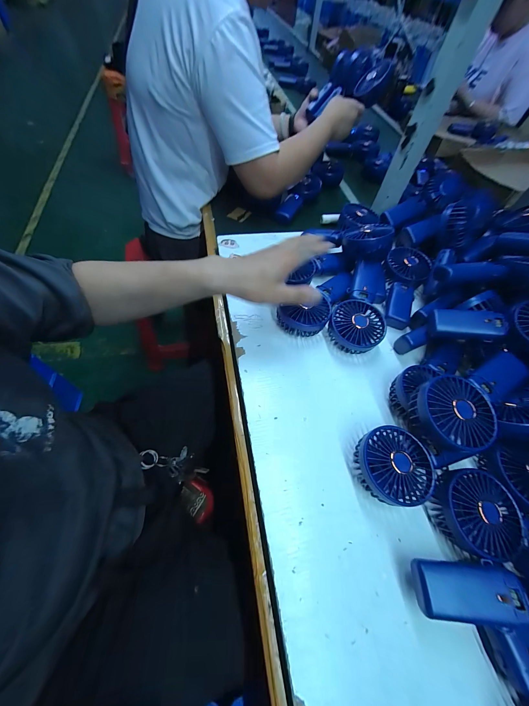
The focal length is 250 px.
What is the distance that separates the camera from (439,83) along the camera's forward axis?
426 mm

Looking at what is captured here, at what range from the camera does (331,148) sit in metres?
0.927

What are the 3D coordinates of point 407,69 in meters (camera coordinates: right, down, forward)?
(0.733, -1.454, 1.291)

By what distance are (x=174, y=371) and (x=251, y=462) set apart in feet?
1.189

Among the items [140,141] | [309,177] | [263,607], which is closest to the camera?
[263,607]

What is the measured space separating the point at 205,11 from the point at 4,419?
66.0 cm

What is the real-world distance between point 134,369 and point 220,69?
116.0cm

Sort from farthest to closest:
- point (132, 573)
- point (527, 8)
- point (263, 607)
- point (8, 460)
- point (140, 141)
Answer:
point (527, 8), point (140, 141), point (132, 573), point (263, 607), point (8, 460)

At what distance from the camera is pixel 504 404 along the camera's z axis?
0.322 meters

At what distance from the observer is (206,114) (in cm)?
50.1

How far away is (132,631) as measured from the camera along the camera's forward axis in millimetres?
306

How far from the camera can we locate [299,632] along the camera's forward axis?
0.247 m

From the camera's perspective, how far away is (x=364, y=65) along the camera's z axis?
0.672m

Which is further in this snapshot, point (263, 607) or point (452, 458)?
point (452, 458)

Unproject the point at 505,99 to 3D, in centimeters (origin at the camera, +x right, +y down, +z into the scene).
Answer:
(121.8, -128.0, 126.8)

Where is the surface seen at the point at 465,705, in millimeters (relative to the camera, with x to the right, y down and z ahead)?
(185, 325, 232)

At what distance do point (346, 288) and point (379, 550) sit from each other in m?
0.377

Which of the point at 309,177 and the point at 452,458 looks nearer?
the point at 452,458

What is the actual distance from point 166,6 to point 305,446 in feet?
2.342

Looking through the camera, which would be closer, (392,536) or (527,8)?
(392,536)

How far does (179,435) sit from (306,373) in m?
0.316

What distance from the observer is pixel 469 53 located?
0.392 metres

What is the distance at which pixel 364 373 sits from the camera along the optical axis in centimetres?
40.1
